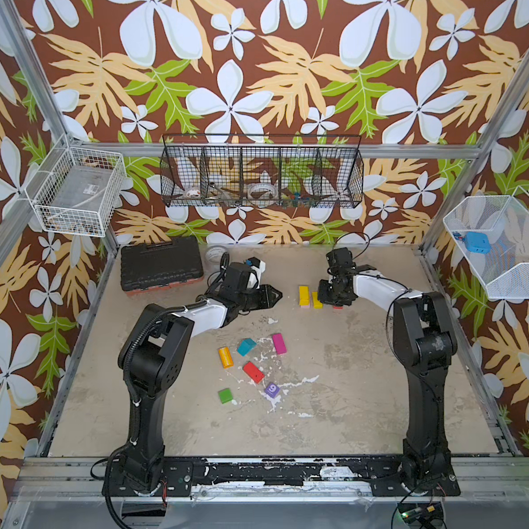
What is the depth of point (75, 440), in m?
0.816
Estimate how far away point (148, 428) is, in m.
0.603
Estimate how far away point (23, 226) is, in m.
0.732
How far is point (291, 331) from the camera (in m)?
1.011
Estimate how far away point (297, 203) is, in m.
0.955
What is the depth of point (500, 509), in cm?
72.9
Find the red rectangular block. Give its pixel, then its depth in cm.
(250, 367), 93.1 cm
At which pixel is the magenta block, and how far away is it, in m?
(277, 338), 0.977 m
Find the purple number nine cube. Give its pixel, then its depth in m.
(272, 389), 0.876 m
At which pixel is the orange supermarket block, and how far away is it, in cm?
(225, 354), 94.9 cm
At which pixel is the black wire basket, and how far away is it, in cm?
(217, 169), 99.8 cm
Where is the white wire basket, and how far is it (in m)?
(78, 189), 0.875 m
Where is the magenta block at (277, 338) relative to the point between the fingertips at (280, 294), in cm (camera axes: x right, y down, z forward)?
-0.8, 13.2, 0.1
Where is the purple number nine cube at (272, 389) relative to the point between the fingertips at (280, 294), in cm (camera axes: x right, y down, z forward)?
-2.9, 25.1, -10.0
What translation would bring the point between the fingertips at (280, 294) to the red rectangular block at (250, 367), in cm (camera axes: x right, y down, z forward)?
-8.9, 20.8, -4.5
